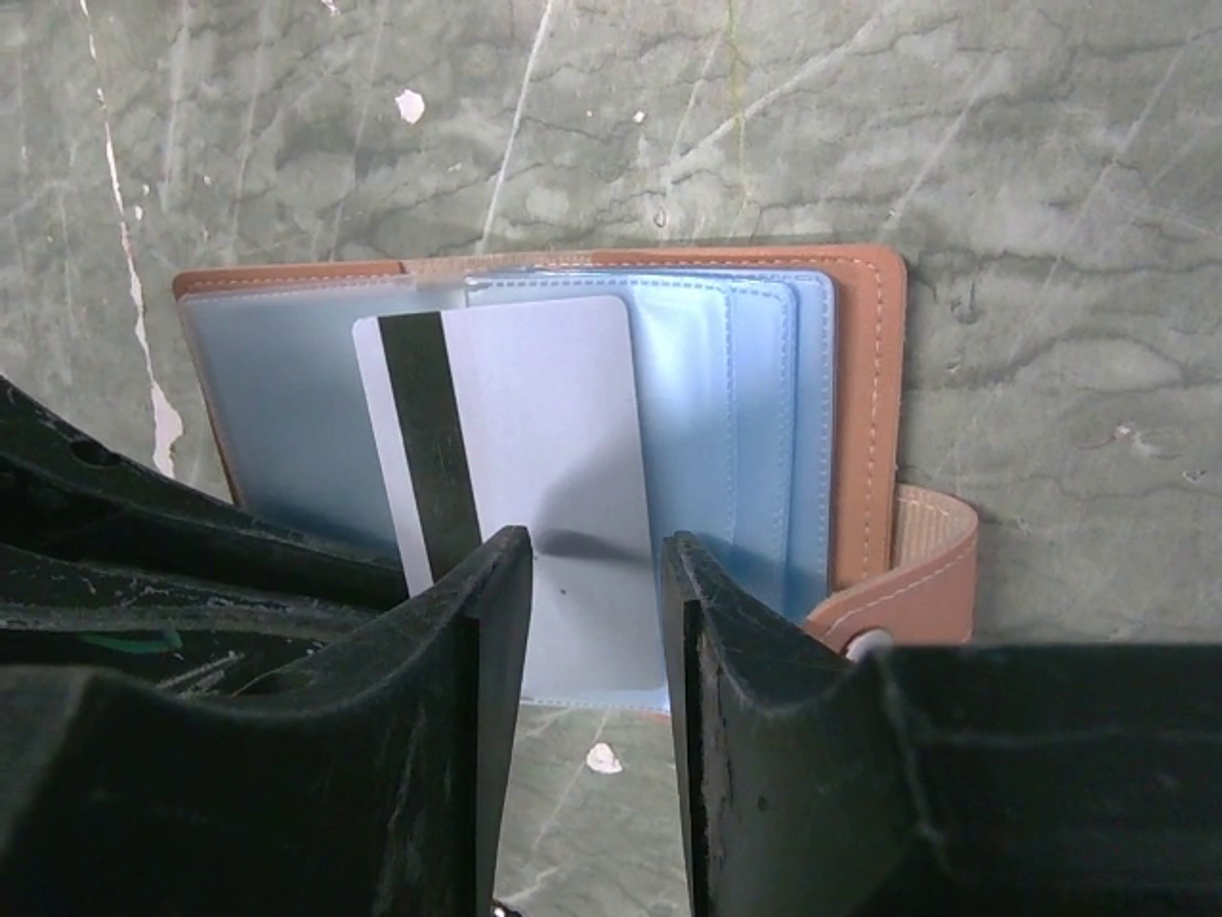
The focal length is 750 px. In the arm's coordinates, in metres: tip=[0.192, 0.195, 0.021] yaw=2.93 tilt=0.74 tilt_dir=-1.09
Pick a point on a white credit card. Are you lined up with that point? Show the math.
White credit card: at (503, 405)
Where the gripper would land if lowered vertically: (613, 534)
Gap right in the image: about -0.022 m
Gap up in the image: about 0.025 m
Image right, in the arm's axes = (cos(yaw), sin(yaw)) = (cos(2.93), sin(2.93)) = (-0.978, 0.210)
Image up, in the arm's axes = (-sin(yaw), cos(yaw)) = (-0.210, -0.978)
Move = gap right * image right + gap up * image up = -0.022 * (-0.978, 0.210) + 0.025 * (-0.210, -0.978) = (0.016, -0.029) m
Target = tip + move = (0.192, 0.195) + (0.016, -0.029) = (0.208, 0.166) m
Distance to move = sqrt(0.016^2 + (-0.029)^2) = 0.033 m
Lined up (within 0.02 m)? 0.033 >= 0.02, so no
